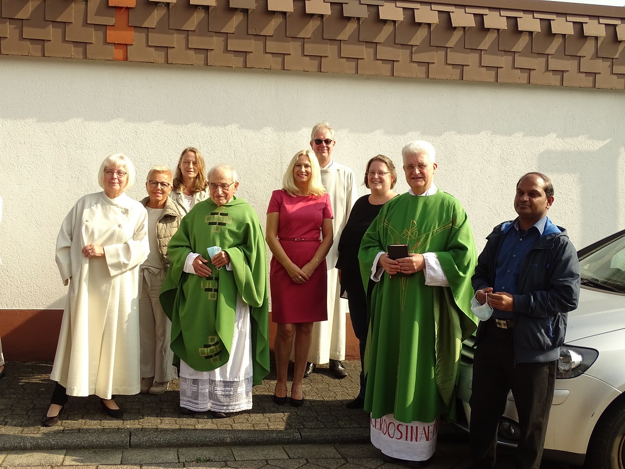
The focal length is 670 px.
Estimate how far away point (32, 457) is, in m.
4.184
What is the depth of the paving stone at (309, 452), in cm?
450.4
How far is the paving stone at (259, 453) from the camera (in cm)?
444.9
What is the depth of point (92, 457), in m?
4.242
